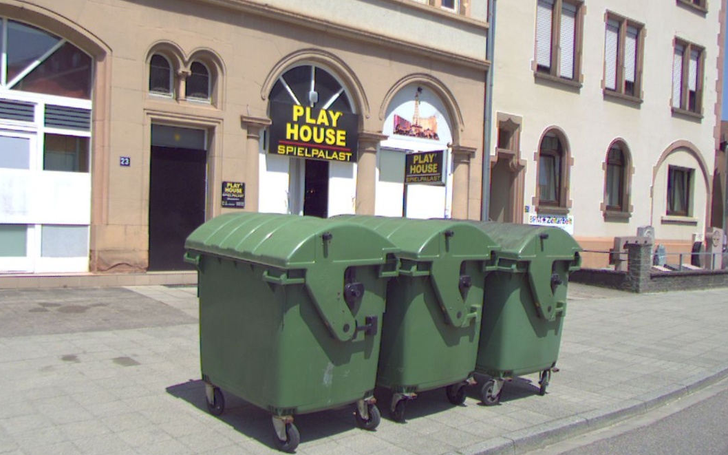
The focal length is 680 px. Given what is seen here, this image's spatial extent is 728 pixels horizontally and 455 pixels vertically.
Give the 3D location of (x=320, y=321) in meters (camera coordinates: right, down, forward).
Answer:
(-0.28, 0.58, 4.35)

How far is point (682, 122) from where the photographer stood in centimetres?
2262

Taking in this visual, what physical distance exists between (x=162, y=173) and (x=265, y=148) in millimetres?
2128

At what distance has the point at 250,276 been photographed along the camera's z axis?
4.46 meters

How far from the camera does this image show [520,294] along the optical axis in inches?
220

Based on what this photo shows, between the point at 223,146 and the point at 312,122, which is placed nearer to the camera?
the point at 223,146

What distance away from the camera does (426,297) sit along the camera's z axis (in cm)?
496

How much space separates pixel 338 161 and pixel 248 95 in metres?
2.49

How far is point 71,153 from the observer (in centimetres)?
1082

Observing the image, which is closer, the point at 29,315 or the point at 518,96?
the point at 29,315

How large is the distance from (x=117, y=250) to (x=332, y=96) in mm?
5325

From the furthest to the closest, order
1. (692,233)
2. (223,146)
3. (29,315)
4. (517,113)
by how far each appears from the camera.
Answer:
(692,233) → (517,113) → (223,146) → (29,315)

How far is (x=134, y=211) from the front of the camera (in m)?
10.9

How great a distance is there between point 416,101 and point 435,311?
10.8 metres

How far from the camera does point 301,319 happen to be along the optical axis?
167 inches

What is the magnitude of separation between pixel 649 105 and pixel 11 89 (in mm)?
17870

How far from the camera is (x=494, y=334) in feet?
18.7

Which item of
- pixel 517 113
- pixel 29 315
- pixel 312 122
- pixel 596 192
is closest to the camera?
pixel 29 315

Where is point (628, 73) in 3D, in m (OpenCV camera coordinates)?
(7.67, -4.31, 20.91)

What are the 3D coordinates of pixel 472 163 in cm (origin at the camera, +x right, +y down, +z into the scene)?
(250, -144, 1629)

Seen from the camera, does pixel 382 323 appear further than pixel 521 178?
No

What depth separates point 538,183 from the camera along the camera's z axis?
17926 millimetres

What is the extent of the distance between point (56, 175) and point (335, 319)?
769 cm
